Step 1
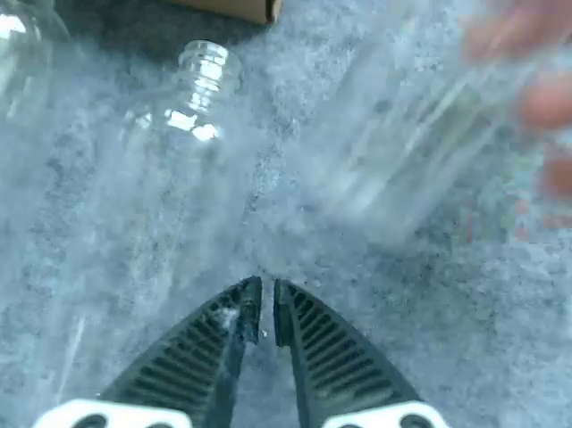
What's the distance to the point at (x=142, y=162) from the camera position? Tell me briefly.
Somewhere near 137 mm.
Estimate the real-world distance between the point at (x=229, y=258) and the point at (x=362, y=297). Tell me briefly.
Just about 47 mm.
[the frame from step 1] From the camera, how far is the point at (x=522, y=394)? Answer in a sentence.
That's 135 mm.
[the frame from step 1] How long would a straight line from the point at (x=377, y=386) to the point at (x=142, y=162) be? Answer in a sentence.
That's roughly 102 mm.
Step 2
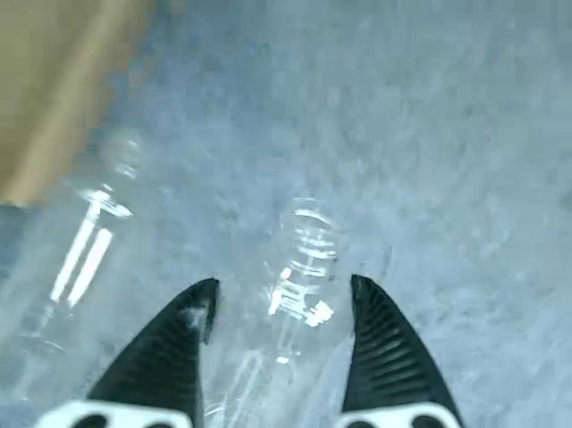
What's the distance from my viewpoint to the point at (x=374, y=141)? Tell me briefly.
189 mm or so.
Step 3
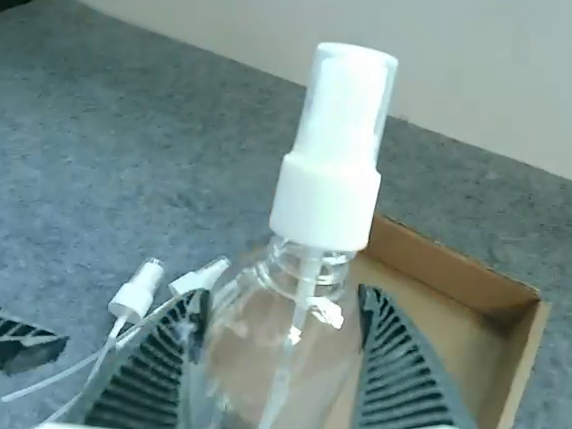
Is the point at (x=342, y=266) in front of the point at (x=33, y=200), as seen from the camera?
yes
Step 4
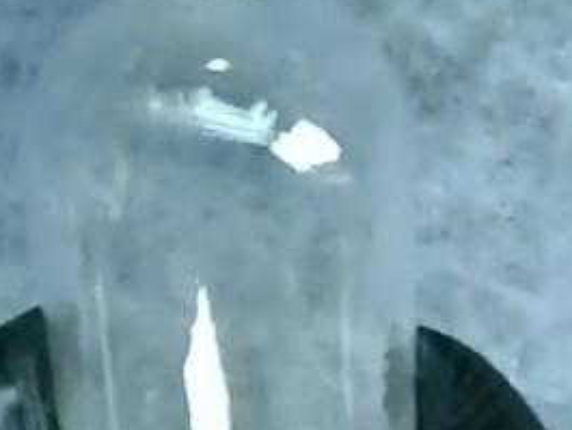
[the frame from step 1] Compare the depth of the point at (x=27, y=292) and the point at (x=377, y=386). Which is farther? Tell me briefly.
The point at (x=27, y=292).
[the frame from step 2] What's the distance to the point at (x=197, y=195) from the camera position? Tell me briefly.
Estimated at 184 mm.
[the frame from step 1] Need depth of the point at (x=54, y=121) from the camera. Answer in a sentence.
It's roughly 136 mm from the lens.
